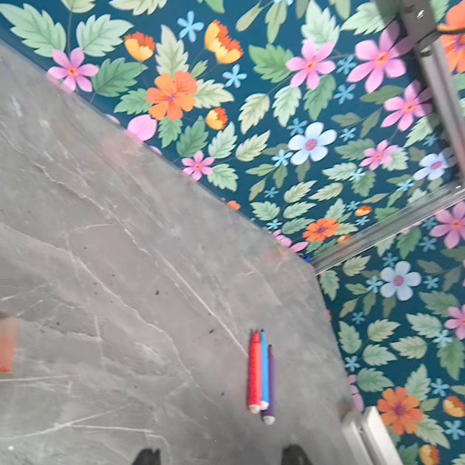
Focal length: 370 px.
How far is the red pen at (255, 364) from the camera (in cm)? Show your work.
Physical span ≈ 11.6 cm
Endpoints: (254, 413), (257, 331)
Span in pixels = √((257 - 254)² + (413 - 331)²) = 82 px
Distance from the camera = focal length × physical span / span in pixels = 370 × 11.6 / 82 = 52.3 cm
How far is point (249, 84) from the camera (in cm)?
56.8
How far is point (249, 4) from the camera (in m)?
0.479
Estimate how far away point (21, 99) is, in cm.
41.6
